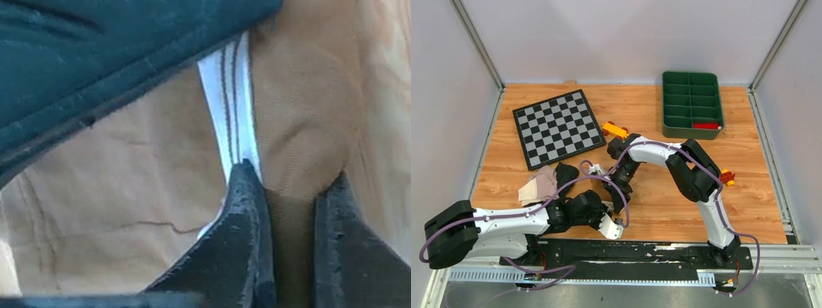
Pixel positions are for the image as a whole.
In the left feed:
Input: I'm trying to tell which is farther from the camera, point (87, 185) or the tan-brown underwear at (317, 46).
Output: point (87, 185)
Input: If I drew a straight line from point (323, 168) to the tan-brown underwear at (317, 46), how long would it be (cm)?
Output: 2.5 cm
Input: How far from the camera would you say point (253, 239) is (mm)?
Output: 99 mm
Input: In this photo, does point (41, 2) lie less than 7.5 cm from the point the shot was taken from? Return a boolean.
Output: false
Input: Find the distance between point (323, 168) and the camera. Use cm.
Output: 12.1 cm
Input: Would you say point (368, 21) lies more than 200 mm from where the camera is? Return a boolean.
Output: false
